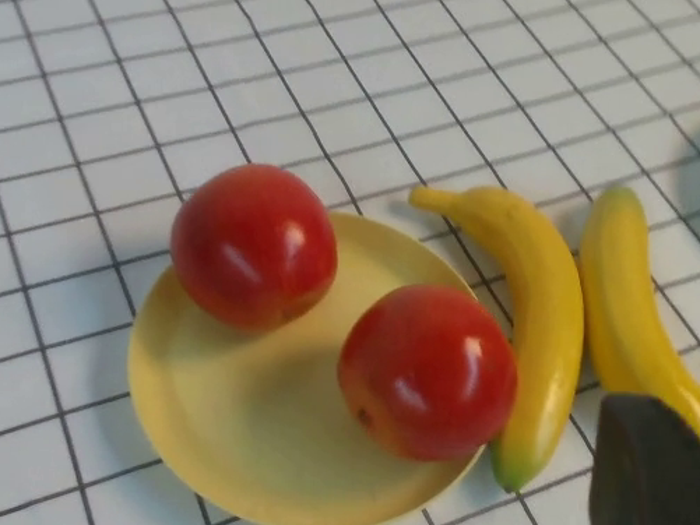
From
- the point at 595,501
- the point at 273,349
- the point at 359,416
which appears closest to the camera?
the point at 595,501

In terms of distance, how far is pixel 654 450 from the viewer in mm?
91

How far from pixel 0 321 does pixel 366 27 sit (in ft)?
1.080

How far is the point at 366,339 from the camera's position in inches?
14.94

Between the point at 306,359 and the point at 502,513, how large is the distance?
12.6 centimetres

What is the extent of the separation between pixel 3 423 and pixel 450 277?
240 mm

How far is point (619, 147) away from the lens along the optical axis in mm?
566

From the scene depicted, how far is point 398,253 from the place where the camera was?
0.477 meters

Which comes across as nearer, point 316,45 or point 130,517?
point 130,517

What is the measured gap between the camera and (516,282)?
0.462 m

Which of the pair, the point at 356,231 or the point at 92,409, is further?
the point at 356,231

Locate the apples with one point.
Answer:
[253, 243]

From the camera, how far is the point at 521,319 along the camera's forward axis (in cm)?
44.4

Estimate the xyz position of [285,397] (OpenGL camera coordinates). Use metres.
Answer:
(-0.033, -0.070, -0.434)

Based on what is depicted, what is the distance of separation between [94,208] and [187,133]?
80mm

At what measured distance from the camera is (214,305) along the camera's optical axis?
1.341 feet

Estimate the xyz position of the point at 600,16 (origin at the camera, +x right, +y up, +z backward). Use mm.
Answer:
(190, 188, -647)

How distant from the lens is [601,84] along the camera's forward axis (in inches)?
23.71
